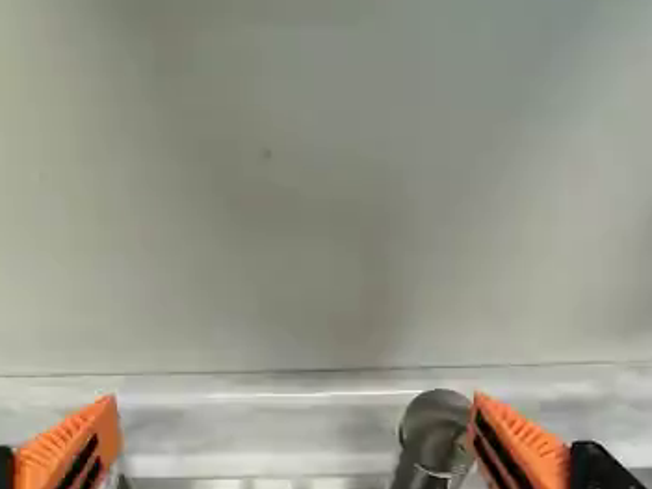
Depth comparison of the spot at <218, 272> and the spot at <312, 41>: the farther is the spot at <218, 272>.
The z-distance from the camera to the spot at <21, 36> is 21.6 cm.
The camera depth at the spot at <203, 175> is 26.6 cm.
As for the spot at <155, 443> and the spot at <498, 469>, the farther away is the spot at <155, 443>.
The straight-line distance between the spot at <498, 469> and the spot at <155, 443> is 33.7 cm.
From where the picture was taken, the spot at <361, 484> is about 39.5 cm away.
